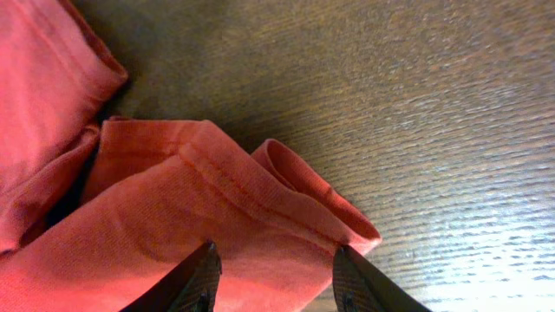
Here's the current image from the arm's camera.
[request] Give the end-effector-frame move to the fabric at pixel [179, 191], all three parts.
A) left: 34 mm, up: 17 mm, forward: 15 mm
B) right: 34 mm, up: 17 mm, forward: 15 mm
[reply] A
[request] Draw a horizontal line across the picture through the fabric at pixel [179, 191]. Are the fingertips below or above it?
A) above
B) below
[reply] B
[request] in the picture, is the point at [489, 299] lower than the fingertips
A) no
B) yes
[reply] B
